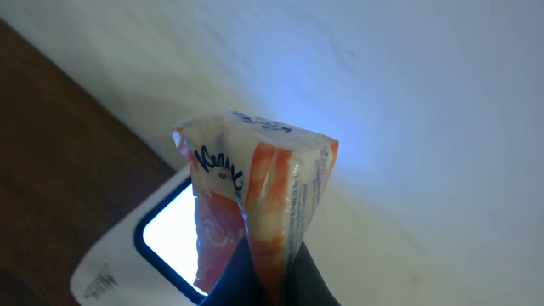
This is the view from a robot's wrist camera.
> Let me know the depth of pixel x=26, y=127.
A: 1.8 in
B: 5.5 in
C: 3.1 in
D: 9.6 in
D
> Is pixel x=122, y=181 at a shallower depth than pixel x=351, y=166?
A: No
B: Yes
A
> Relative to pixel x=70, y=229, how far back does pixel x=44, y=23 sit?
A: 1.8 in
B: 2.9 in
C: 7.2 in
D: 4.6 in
B
